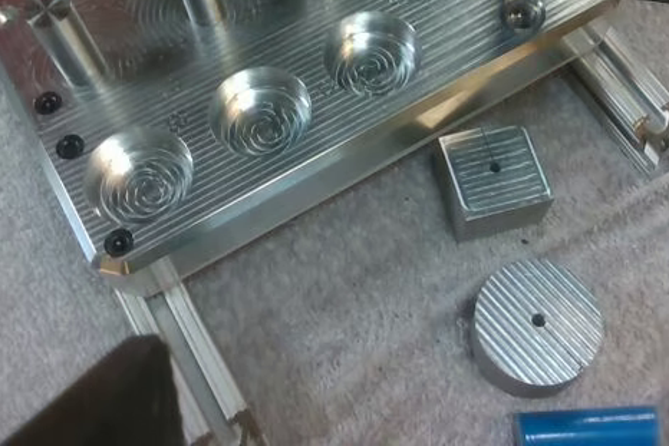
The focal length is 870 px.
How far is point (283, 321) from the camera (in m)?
0.366
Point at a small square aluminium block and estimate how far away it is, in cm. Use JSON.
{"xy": [496, 188], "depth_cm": 36.4}
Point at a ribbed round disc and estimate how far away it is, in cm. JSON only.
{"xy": [537, 327], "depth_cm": 33.8}
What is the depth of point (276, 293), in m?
0.371
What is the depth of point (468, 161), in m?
0.369
